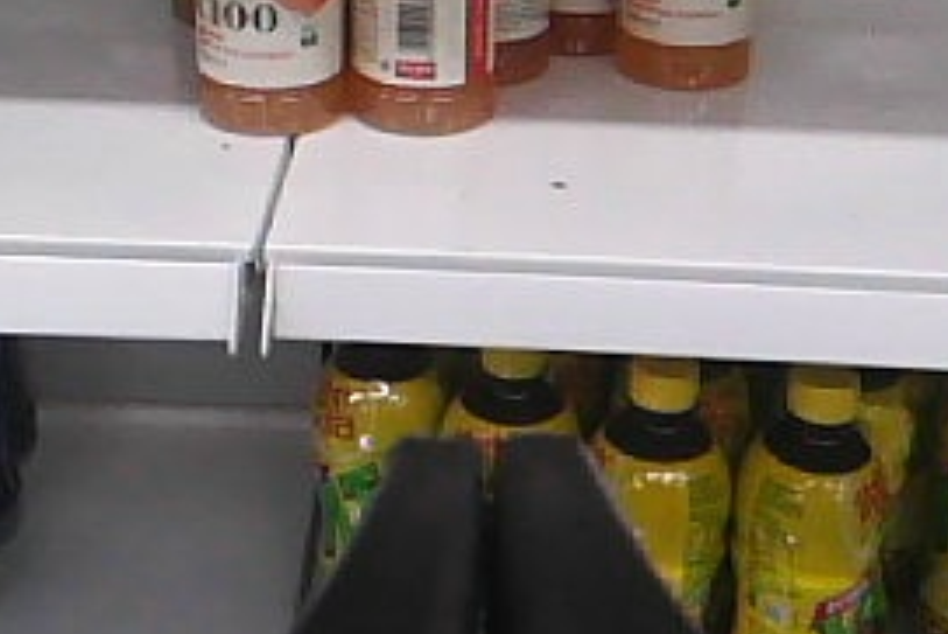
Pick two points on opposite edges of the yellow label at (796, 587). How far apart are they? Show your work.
Physical size ≈ 5.4 cm
Edges: (739, 582), (864, 595)
Apparent size = √((864 − 739)² + (595 − 582)²) = 126 px
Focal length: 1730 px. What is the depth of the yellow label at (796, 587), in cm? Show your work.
Distance = focal length × physical size / apparent size = 1730 × 5.4 / 126 = 74.1 cm
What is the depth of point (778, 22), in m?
0.89
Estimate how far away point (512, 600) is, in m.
0.10
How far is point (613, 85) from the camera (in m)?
0.81
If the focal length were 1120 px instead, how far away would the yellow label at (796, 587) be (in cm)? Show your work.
Distance = focal length × physical size / apparent size = 1120 × 5.4 / 126 = 48.0 cm
